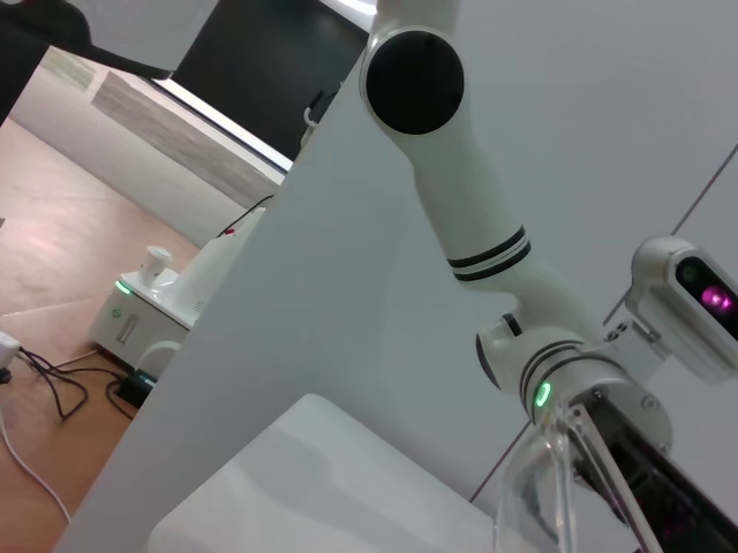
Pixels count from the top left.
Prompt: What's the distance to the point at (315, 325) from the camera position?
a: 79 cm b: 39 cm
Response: a

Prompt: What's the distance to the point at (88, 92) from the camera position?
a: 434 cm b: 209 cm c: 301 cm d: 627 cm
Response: a

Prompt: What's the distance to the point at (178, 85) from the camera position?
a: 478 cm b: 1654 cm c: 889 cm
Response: a

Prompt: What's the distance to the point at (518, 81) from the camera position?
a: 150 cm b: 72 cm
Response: b

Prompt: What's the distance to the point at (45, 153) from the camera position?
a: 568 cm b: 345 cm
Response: b

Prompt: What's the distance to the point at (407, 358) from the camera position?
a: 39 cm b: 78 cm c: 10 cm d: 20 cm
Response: b

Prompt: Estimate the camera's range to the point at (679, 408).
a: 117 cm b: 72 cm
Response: b

